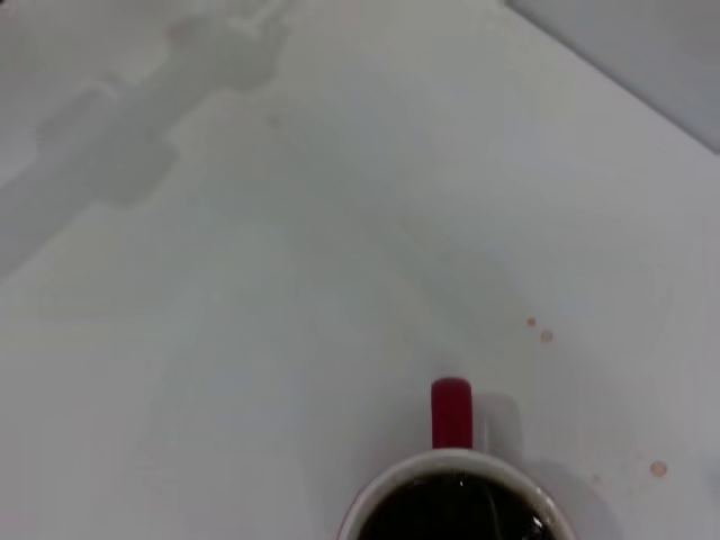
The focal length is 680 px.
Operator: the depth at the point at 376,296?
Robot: 36.3 centimetres
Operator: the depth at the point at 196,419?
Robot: 34.1 centimetres
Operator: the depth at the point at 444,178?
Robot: 39.4 centimetres
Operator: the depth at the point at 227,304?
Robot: 37.0 centimetres
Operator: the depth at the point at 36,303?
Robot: 38.3 centimetres
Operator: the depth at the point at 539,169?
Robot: 39.0 centimetres
